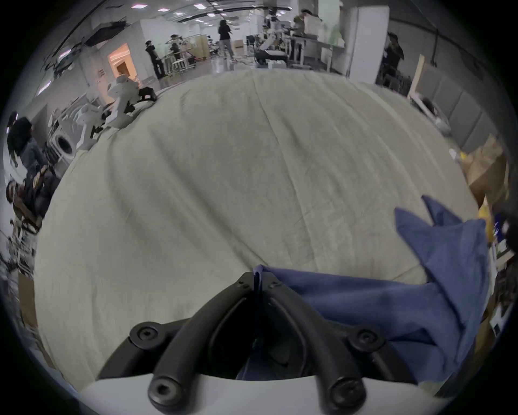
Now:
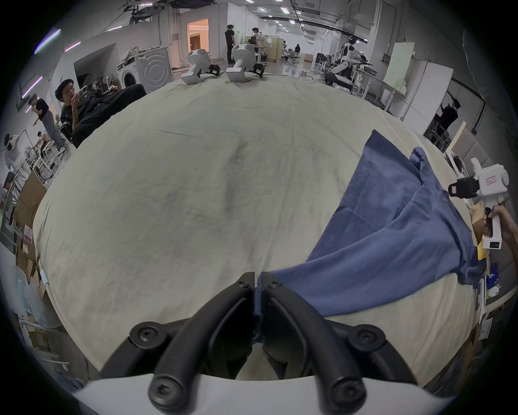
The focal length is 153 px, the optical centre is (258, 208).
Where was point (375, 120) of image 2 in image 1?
[299, 98]
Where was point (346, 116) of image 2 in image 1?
[236, 123]
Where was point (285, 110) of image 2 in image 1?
[131, 182]
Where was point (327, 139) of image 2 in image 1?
[165, 236]
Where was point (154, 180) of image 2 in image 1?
out of view
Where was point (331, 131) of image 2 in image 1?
[181, 198]
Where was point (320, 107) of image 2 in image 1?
[193, 129]
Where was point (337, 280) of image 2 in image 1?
moved
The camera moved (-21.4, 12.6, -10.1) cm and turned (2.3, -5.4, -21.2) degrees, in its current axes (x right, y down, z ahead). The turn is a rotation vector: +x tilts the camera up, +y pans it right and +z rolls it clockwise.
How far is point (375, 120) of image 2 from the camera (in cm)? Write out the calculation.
In image 1: (299, 98)
Lens distortion: too large to triangulate
Depth ≈ 38.8 cm
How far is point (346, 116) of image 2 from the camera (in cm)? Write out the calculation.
In image 1: (236, 123)
Lens distortion: too large to triangulate
Depth ≈ 34.1 cm
